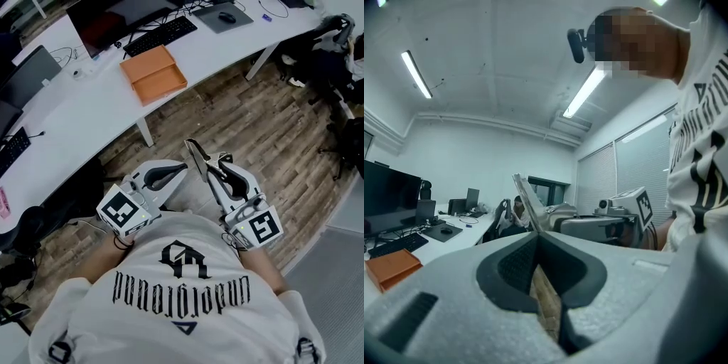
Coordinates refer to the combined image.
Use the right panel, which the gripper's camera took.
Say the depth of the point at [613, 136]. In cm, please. Roughly 174.1 cm.
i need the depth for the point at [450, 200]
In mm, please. Depth: 1197 mm.
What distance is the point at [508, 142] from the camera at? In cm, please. It's 261.5 cm away.
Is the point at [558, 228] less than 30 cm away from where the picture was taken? Yes.
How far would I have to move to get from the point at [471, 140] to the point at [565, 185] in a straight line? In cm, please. Approximately 293.5 cm.
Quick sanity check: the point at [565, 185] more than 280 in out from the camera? No.
